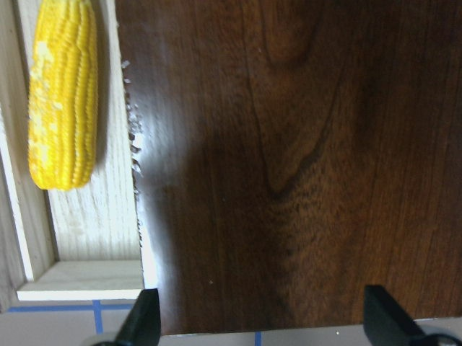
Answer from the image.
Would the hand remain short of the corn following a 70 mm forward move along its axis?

yes

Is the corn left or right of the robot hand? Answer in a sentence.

For alignment with the corn, the direction of travel is left.

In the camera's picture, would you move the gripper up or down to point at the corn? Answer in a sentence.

To be aimed dead at the corn, I should move in my camera view up.

